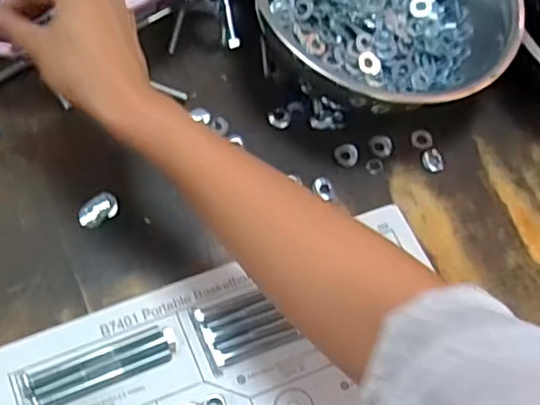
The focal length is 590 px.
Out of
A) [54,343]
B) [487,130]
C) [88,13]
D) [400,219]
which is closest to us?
[88,13]

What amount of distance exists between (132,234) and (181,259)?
0.049 metres

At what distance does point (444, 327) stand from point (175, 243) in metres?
0.262

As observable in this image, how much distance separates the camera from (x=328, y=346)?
0.364m

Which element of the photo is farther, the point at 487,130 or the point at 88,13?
the point at 487,130

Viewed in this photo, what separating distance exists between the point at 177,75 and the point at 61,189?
16.2 centimetres

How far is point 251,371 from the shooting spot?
0.468 metres

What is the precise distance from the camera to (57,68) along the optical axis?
37.4 centimetres

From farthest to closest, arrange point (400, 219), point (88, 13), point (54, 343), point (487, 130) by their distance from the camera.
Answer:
point (487, 130) → point (400, 219) → point (54, 343) → point (88, 13)

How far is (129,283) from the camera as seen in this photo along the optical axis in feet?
1.596

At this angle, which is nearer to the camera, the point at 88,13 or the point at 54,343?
the point at 88,13

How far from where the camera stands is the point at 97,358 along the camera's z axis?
0.445 meters

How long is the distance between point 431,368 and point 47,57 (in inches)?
11.60

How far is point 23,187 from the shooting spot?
0.508 metres

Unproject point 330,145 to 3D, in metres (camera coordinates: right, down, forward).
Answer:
(0.053, -0.051, 0.575)

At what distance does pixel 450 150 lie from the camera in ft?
1.953

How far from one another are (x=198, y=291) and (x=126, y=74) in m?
0.197

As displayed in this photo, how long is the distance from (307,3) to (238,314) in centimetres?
30.3

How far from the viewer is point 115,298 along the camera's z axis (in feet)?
1.572

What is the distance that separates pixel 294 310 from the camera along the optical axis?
36.9cm

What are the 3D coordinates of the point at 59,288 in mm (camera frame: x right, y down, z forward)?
(-179, 73, 474)

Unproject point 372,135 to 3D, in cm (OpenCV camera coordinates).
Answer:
(9.1, -5.9, 57.8)
